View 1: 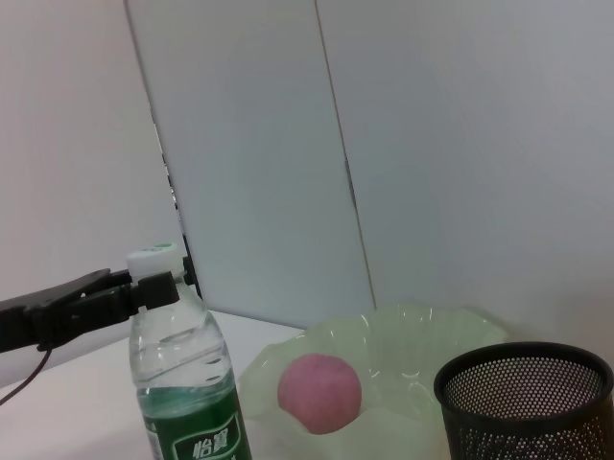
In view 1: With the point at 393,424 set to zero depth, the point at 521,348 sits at -5.1 cm.
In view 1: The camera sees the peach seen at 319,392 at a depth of 44.0 cm.
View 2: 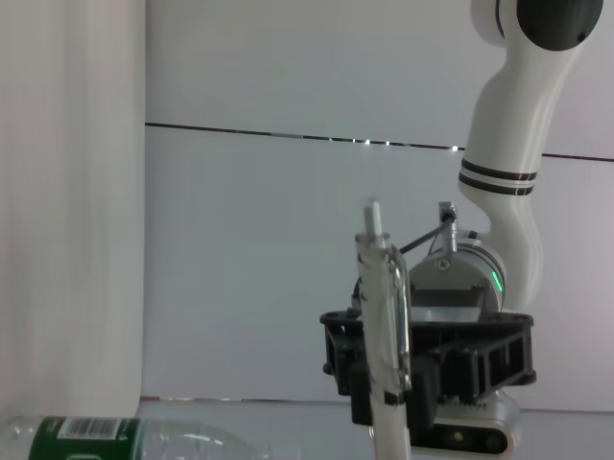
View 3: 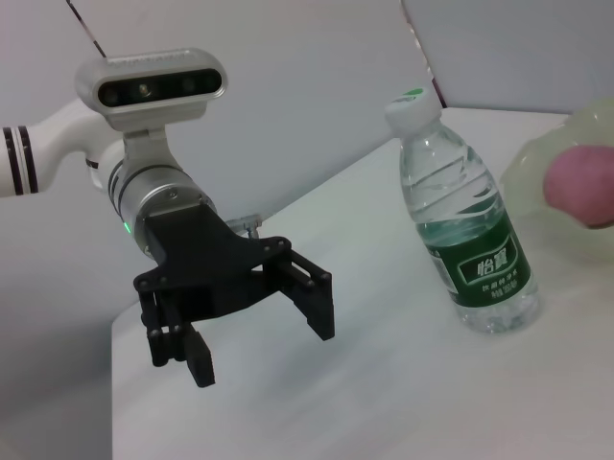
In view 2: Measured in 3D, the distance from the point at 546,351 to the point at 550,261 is 14.9 cm.
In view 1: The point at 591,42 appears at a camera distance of 38.3 cm.
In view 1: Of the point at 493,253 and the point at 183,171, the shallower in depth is the point at 493,253.
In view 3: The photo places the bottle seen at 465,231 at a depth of 37.6 cm.
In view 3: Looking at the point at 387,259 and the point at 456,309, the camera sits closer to the point at 456,309.
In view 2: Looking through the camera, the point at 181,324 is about 85.8 cm away.
